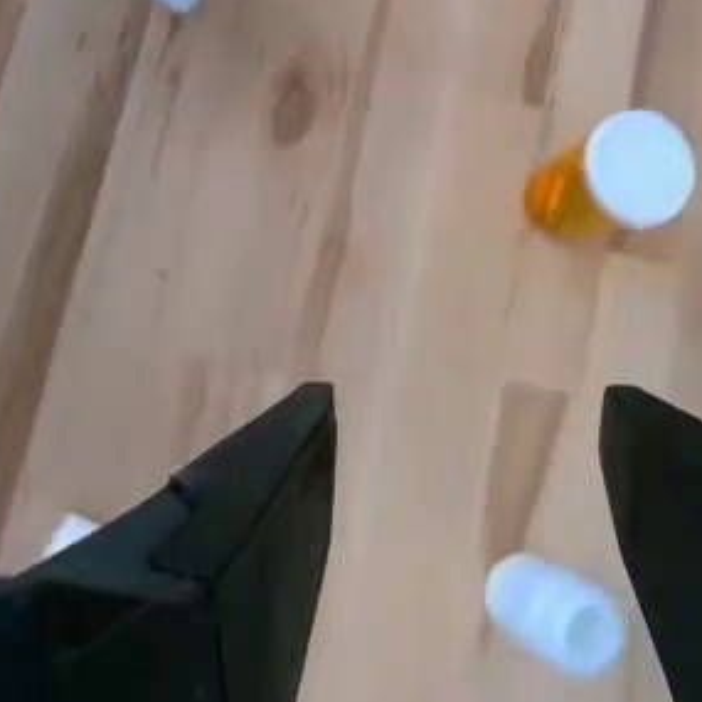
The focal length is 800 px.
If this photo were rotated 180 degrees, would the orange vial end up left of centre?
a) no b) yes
b)
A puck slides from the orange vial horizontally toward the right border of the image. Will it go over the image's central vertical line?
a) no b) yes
a)
